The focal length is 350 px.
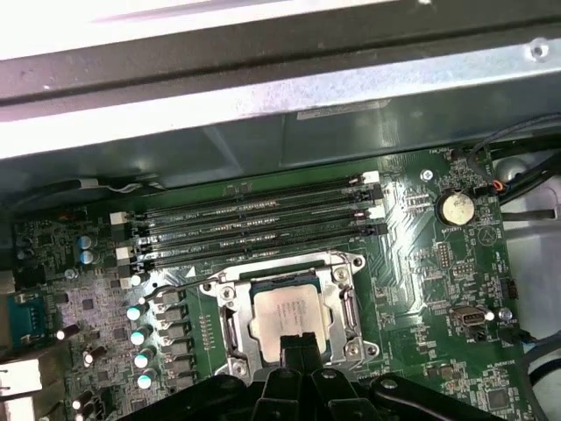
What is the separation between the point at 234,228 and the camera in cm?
21.4

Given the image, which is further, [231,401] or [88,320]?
[88,320]

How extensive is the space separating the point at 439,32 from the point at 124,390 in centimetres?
24.1

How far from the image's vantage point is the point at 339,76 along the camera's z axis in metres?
0.07

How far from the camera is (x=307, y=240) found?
0.705 feet

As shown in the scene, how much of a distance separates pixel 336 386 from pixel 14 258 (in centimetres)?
19.9

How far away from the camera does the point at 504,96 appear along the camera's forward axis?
0.423ft

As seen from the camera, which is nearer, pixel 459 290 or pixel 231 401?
pixel 231 401

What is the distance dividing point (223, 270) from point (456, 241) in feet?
0.48

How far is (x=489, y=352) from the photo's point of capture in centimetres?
21.8

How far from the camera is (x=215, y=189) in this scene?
215 millimetres

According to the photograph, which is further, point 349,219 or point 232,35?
point 349,219

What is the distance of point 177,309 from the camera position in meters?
0.21

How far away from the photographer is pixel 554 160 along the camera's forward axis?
22.7 cm

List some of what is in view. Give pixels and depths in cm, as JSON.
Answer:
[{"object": "cpu cover", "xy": [280, 267], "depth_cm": 21.3}]

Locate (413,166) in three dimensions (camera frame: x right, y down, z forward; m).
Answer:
(0.085, -0.030, 0.218)

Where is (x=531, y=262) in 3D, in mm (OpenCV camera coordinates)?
(172, 33, 234)

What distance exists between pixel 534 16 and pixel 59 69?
0.09 m
